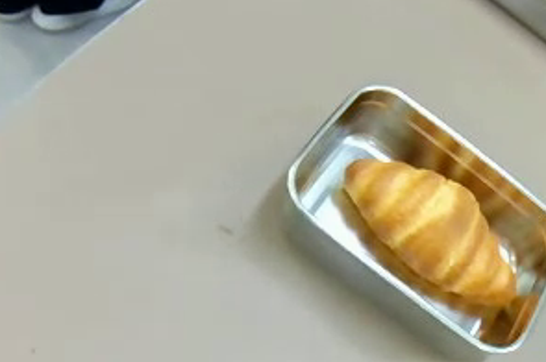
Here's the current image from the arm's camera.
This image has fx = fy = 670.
The length of the container at <378, 122> is what (centimeters)?
Answer:
19.1 centimeters
Could you estimate how far the container at <378, 122> is from the camera (centimeters)?
Answer:
46.7 centimeters
What's your best estimate of how long the golden croissant-like bread at <426, 218> is (centimeters)?
Answer:
14.0 centimeters
